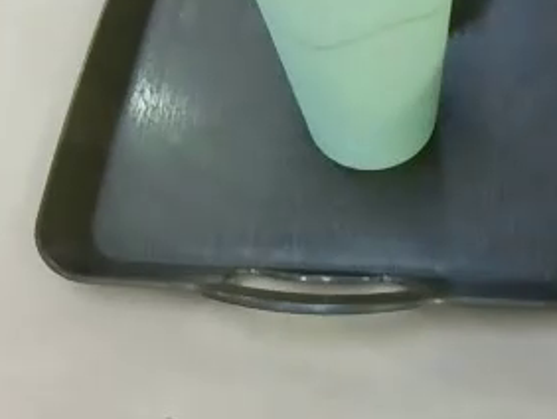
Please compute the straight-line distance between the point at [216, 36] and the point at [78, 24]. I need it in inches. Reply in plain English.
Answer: Approximately 4.1 inches.
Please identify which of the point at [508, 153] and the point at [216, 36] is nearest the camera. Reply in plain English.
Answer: It looks like the point at [508, 153] is nearer.
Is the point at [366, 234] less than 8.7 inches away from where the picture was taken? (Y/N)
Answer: N.
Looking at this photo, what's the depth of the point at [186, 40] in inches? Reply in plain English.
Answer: Somewhere near 16.4 inches.
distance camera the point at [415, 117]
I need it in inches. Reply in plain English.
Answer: It's roughly 12.4 inches from the lens.
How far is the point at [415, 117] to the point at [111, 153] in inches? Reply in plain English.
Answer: 6.7 inches or so.
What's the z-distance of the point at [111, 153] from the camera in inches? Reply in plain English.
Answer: I'd say 15.3 inches.
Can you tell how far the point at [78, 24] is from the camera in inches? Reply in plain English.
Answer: 17.7 inches from the camera.
